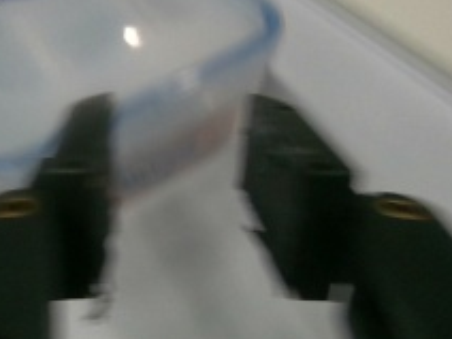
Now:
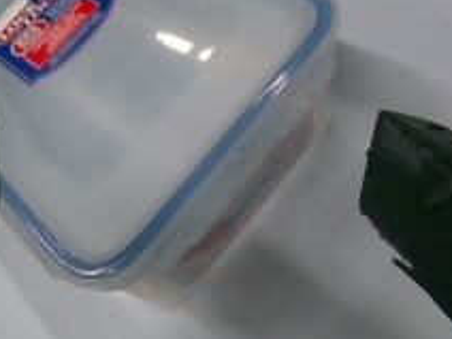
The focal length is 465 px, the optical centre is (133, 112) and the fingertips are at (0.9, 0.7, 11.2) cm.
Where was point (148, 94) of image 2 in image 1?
[88, 45]
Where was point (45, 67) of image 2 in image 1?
out of view
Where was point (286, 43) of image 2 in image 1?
[218, 45]
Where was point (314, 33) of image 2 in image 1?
[247, 45]
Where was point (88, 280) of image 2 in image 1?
out of view
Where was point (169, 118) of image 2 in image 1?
[99, 70]
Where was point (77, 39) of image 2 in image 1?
out of view
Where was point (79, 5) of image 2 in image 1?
out of view
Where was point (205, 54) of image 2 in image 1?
[150, 33]
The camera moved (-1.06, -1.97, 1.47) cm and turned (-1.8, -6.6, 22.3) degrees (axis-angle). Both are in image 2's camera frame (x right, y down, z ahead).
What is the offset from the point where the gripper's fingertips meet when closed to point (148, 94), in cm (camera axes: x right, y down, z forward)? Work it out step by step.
Same point in image 1: (88, 45)
Lens distortion: small
Corrected for the turn = (88, 45) rotated by (1.8, 6.6, -22.3) degrees = (116, 43)
Parallax in y = 43 − 94 = -51 px
Pixels from centre = 43 − 112 = -69 px
Depth = (focal length × move down − pixels from centre × move ahead) ÷ parallax = (465 × (-1.97) − (-69) × 1.47) ÷ (-51) = (-916.05 − (-101.43)) ÷ (-51) = -814.62 ÷ (-51) = 16.0 cm
Right of the camera = (x − centre x) × depth ÷ focal length = (148 − 133) × 16.0 ÷ 465 = 0.5 cm
Down from the camera = (y − centre y) × depth ÷ focal length = (94 − 112) × 16.0 ÷ 465 = -0.6 cm
From the fingertips = (right, down, depth) − fingertips = (0.5, -0.6, 16.0) − (0.9, 0.7, 11.2) = (-0.4, -1.3, 4.8) cm
Between the fingers? no
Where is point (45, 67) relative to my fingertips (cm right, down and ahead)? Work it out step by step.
Same point in image 1: out of view, so can't triangulate
Depth ≈ 17.8 cm
Right of the camera = (x − centre x) × depth ÷ focal length = (45 − 133) × 17.8 ÷ 465 = -3.4 cm
Down from the camera = (y − centre y) × depth ÷ focal length = (67 − 112) × 17.8 ÷ 465 = -1.7 cm
From the fingertips = (right, down, depth) − fingertips = (-3.4, -1.7, 17.8) − (0.9, 0.7, 11.2) = (-4.3, -2.4, 6.6) cm
Between the fingers? no
